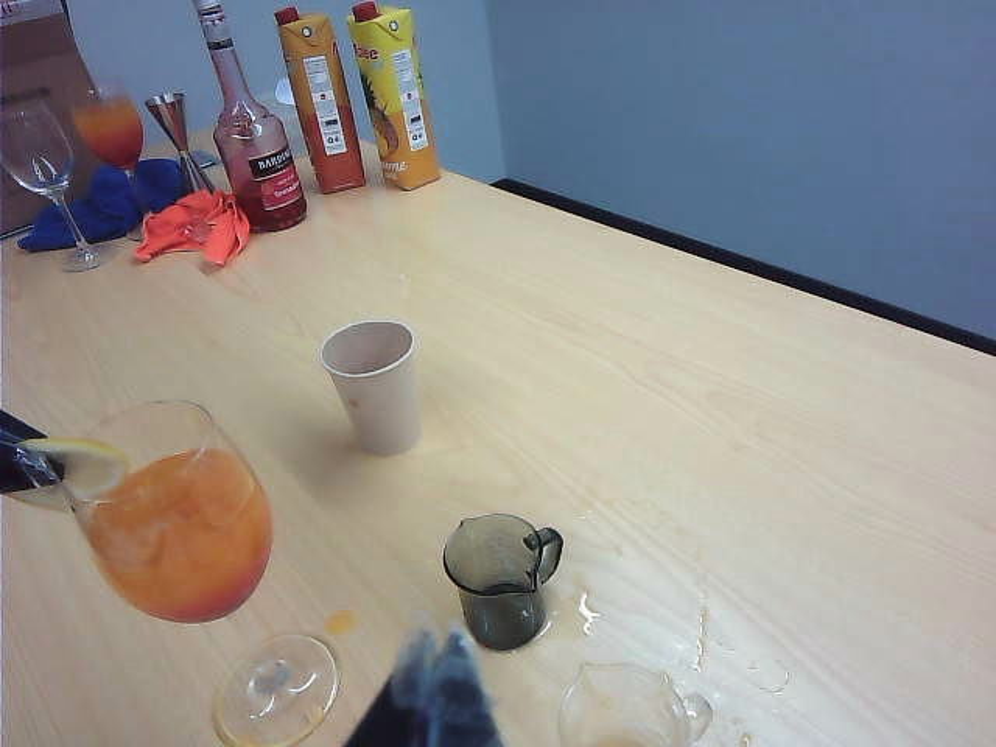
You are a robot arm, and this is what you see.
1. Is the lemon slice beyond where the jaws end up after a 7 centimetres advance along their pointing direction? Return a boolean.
true
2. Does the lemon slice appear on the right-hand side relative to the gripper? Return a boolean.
false
